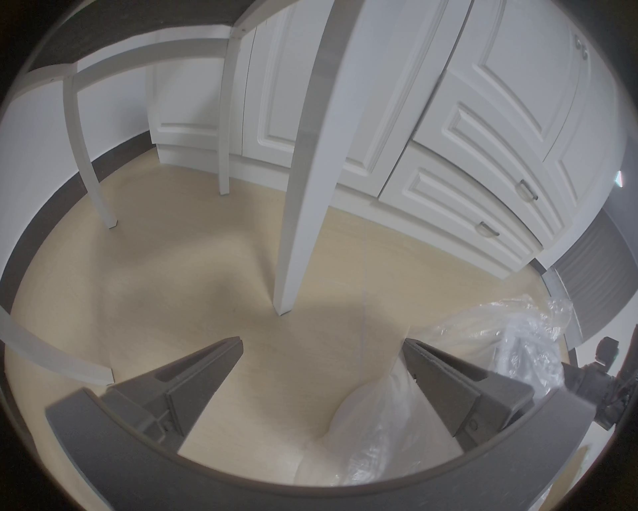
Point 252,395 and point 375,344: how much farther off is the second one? 9.6 cm
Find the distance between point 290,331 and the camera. 26.8 cm
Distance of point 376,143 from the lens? 34.7 cm
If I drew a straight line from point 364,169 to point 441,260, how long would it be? 39.8 cm
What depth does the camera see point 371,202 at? 47.7 cm
